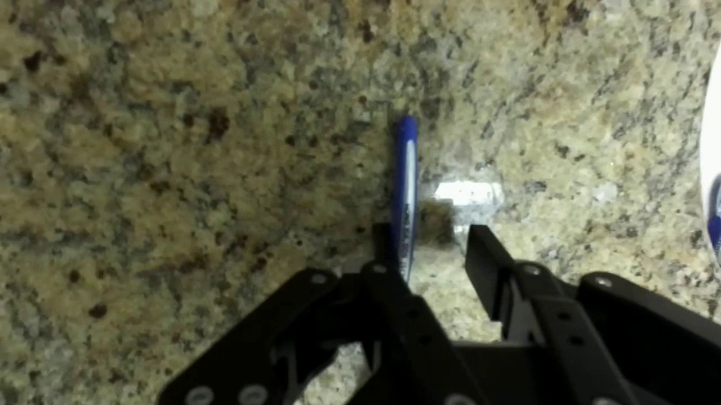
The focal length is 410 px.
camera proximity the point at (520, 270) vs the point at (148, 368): point at (520, 270)
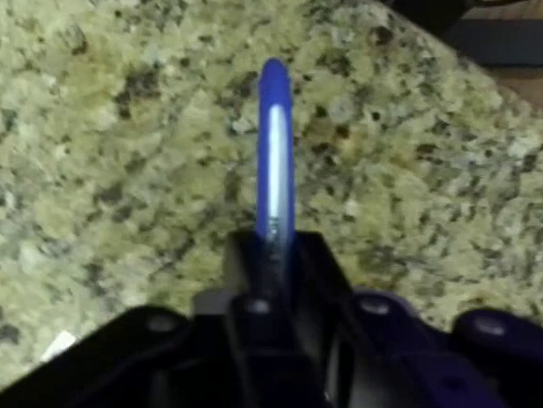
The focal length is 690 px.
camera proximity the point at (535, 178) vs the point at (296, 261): point at (296, 261)
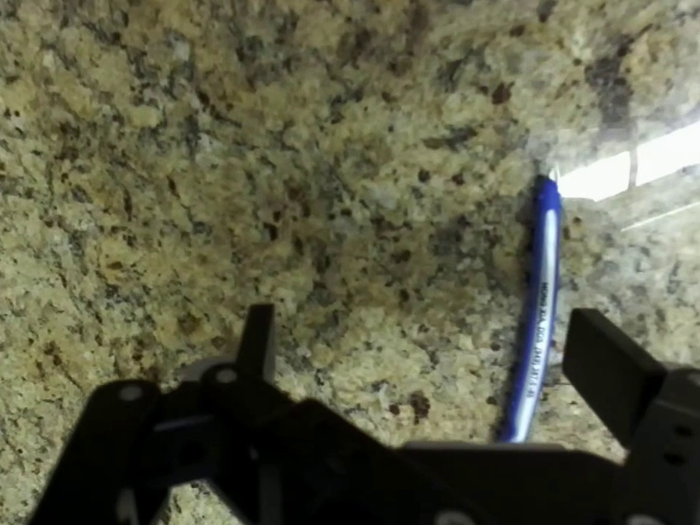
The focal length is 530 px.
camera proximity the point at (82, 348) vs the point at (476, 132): point at (476, 132)
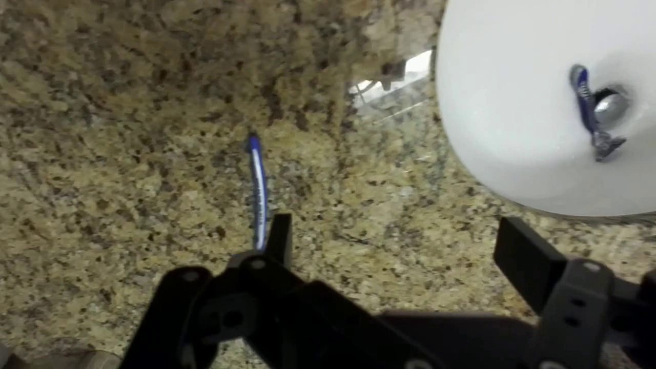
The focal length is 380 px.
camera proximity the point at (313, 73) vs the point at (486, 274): point at (313, 73)
